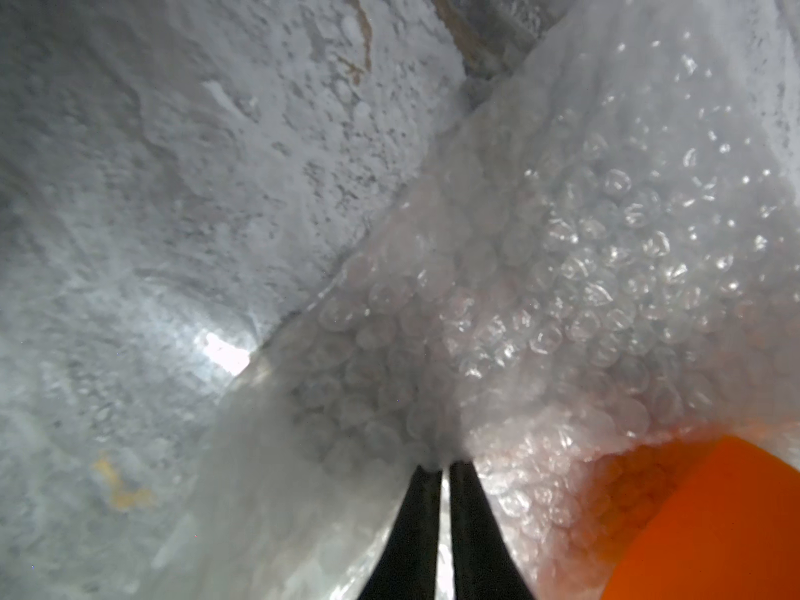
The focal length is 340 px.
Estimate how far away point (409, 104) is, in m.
0.07
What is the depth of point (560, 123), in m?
0.08
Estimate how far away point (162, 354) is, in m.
0.07
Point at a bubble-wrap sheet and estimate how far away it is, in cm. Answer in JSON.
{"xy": [638, 207], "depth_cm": 9.0}
